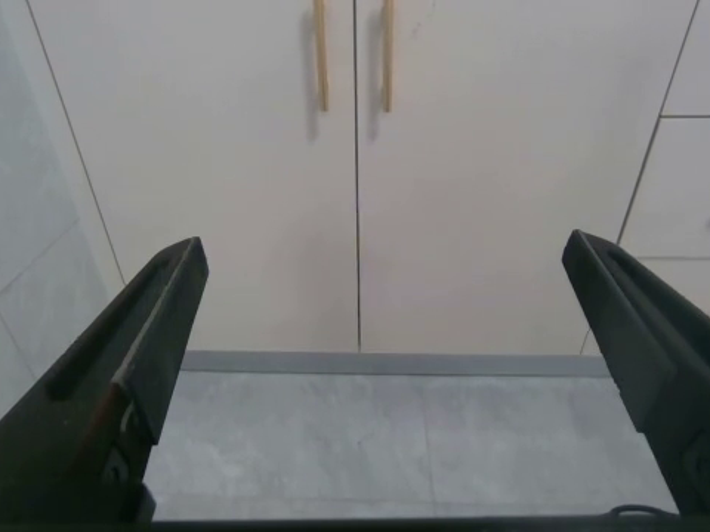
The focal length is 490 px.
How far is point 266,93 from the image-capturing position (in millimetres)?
636

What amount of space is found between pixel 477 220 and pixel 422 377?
1.270 ft

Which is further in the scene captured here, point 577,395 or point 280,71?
point 577,395

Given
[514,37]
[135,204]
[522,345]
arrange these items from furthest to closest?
[522,345], [135,204], [514,37]

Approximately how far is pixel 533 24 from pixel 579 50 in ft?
0.23

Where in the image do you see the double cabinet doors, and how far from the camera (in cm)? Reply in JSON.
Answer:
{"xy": [354, 163], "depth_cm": 69.2}

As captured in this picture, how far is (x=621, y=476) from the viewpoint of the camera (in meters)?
0.82

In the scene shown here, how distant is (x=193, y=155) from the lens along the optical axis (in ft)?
2.25

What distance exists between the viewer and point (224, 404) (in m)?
0.95

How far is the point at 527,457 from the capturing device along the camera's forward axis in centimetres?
84.8

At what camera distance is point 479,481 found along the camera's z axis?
818 mm

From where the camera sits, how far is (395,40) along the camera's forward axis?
0.60 metres

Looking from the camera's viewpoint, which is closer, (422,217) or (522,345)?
(422,217)

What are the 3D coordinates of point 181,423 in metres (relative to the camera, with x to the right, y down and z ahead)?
(-0.333, 0.301, 0.913)

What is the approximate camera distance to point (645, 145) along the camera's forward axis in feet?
2.21

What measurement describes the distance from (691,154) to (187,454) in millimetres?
941

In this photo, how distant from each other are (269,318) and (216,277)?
122 millimetres

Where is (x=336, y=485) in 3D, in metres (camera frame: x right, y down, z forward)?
(-0.033, 0.373, 0.814)
